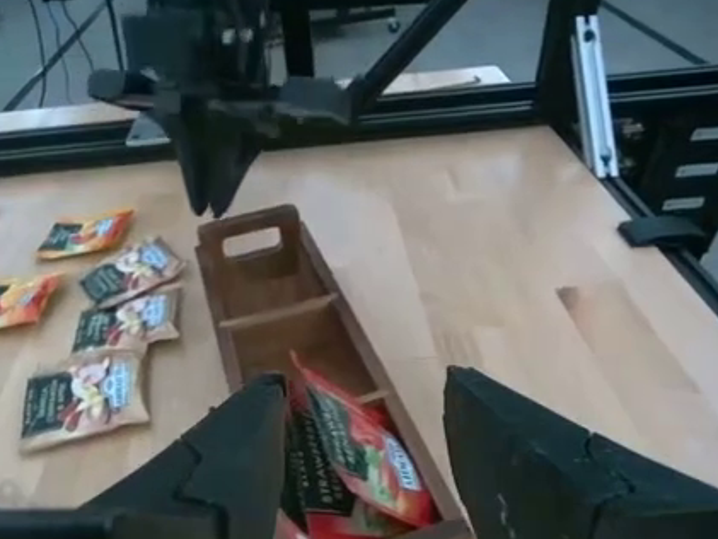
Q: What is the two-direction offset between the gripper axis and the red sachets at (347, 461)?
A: Go 4 millimeters to the right and 77 millimeters down.
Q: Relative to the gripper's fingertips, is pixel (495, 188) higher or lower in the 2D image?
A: In the 2D image, pixel (495, 188) appears higher than the gripper's fingertips.
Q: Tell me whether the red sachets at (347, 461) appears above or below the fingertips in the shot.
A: The red sachets at (347, 461) appears below the fingertips in the shot.
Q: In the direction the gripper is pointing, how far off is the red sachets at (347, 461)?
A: I'd say 76 millimeters.
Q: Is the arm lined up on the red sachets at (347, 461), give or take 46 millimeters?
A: No
